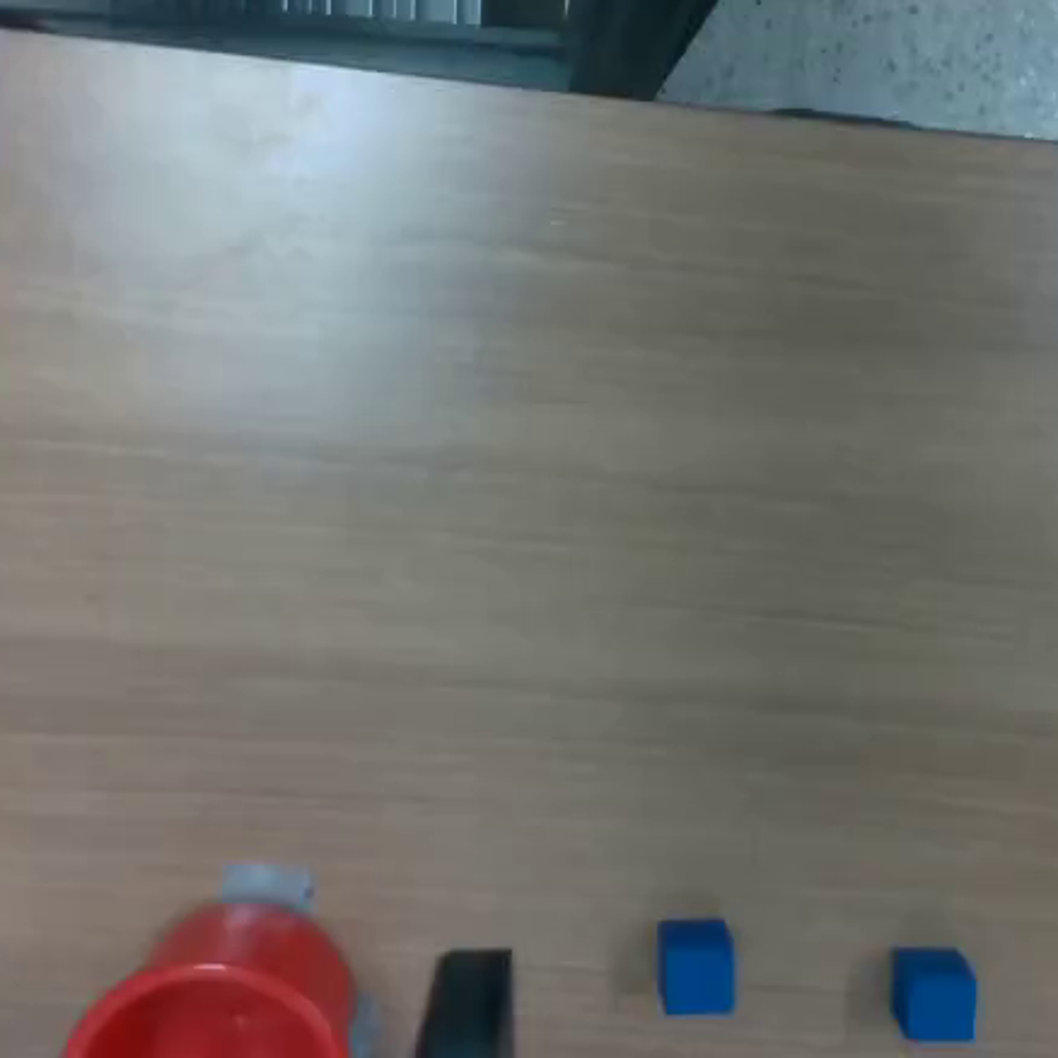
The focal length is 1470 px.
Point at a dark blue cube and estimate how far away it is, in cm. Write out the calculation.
Location: (694, 948)
Edges: (658, 968), (733, 968)
Apparent span = 733 - 658 = 75 px
Physical span ≈ 2.7 cm
Distance from the camera = focal length × physical span / apparent span = 1470 × 2.7 / 75 = 52.9 cm
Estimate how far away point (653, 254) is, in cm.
53.4
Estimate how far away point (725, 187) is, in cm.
53.3
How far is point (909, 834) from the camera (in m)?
0.566
